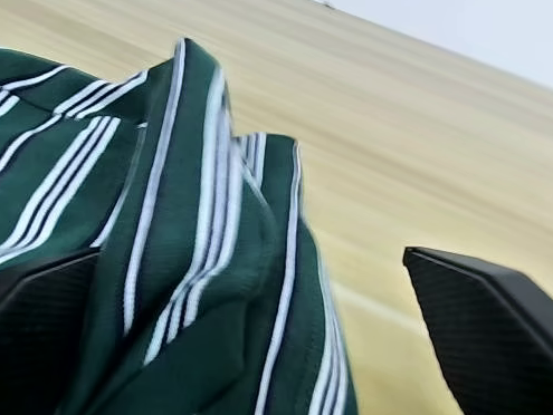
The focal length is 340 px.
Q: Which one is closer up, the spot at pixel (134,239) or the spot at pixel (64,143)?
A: The spot at pixel (134,239)
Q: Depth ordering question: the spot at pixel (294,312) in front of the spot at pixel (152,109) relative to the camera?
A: Yes
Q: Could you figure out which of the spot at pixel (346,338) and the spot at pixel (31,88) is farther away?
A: The spot at pixel (31,88)
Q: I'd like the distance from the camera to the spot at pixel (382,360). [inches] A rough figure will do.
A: About 4in
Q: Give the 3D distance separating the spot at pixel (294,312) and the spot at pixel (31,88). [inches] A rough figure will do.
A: About 6in
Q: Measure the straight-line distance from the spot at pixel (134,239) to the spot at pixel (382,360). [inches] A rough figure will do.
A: About 3in
